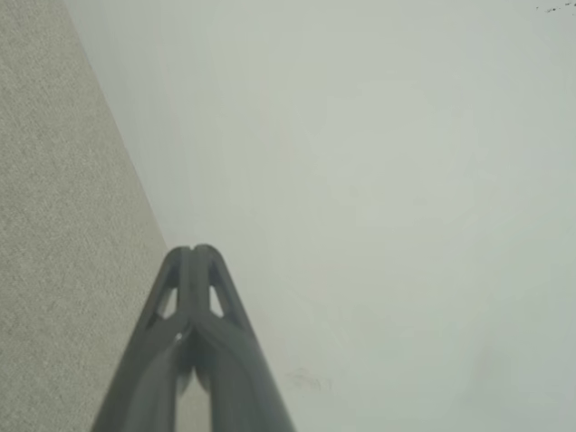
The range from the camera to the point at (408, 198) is 28.1 in.
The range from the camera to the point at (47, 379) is 8.4 in.
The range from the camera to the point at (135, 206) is 15.2 in.
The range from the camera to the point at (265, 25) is 21.9 in.
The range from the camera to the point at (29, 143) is 9.3 in.
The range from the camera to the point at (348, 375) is 36.8 in.
